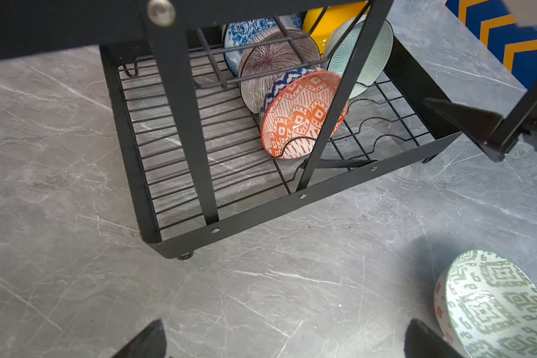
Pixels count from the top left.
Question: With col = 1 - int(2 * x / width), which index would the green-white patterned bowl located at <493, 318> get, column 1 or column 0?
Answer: column 0

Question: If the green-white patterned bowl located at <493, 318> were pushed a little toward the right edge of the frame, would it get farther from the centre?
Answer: yes

